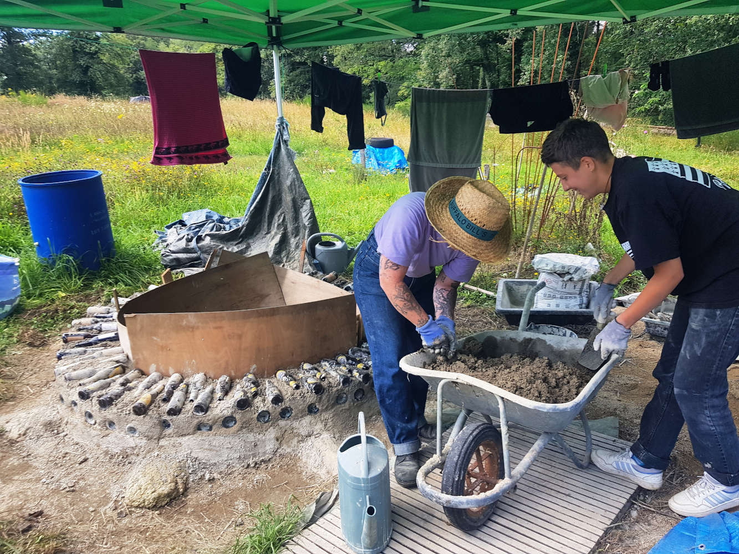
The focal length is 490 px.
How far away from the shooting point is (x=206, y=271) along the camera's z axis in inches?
138

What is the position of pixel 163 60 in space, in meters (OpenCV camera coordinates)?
(-1.82, -1.92, 4.37)

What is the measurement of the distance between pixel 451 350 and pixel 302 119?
1404 centimetres

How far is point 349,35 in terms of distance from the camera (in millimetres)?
4949

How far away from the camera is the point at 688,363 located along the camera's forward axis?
2152 millimetres

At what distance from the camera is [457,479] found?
6.88 ft

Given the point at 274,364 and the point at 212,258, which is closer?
the point at 274,364

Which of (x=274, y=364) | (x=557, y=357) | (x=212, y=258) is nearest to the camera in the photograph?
(x=557, y=357)

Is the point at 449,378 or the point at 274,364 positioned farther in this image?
the point at 274,364

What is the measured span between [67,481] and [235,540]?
3.69ft

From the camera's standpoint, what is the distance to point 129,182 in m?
7.55

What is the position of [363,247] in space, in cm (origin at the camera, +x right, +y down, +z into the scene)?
(-3, -16, 263)

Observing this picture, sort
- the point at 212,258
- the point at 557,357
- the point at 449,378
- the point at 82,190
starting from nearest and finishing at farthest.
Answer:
the point at 449,378, the point at 557,357, the point at 212,258, the point at 82,190

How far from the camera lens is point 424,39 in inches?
193

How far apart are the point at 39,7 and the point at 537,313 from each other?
4.41 m

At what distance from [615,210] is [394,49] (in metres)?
21.8

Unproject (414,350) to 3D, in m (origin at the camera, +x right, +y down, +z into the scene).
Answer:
(0.25, 0.42, 2.78)

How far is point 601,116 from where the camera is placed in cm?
488

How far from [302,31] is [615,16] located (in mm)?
2770

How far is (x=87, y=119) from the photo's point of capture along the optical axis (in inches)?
430

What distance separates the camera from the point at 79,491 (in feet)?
8.80

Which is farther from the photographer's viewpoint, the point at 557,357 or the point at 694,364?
the point at 557,357

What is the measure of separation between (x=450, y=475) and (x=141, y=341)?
1936 millimetres
